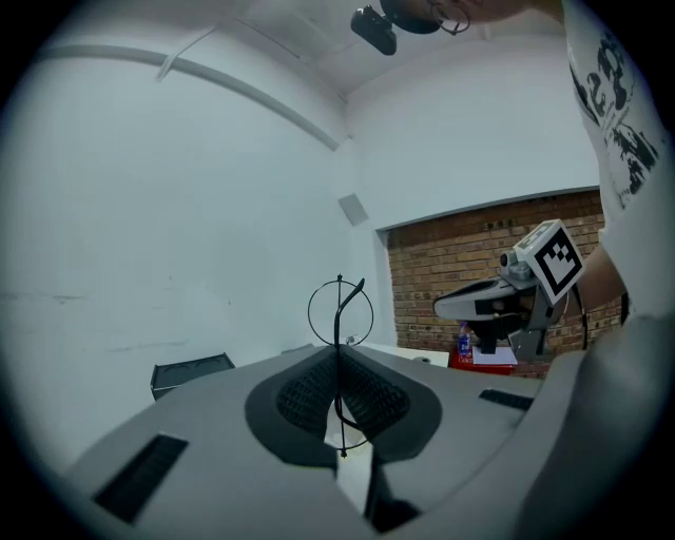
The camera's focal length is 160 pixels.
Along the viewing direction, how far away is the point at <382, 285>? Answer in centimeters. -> 120.1 centimeters.
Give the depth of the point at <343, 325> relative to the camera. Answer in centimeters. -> 104.7 centimeters.
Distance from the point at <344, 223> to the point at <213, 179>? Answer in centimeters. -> 90.0 centimeters.
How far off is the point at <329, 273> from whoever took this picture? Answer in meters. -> 1.012 meters.
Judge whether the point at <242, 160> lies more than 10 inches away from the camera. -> Yes.
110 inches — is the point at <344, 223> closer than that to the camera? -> Yes.
